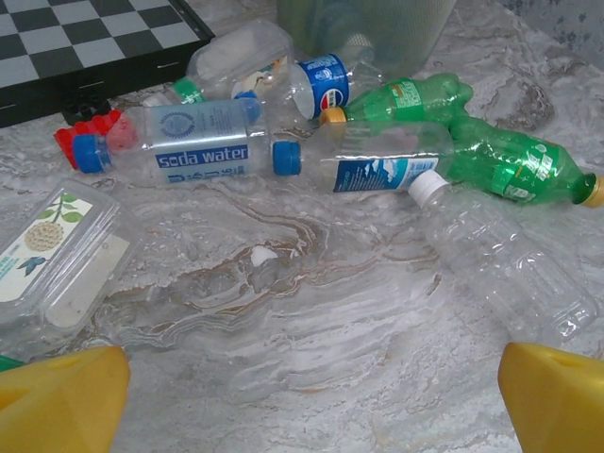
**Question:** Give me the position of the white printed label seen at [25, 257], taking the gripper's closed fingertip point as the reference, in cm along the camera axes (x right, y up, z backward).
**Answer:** (-17.3, 1.7, -13.1)

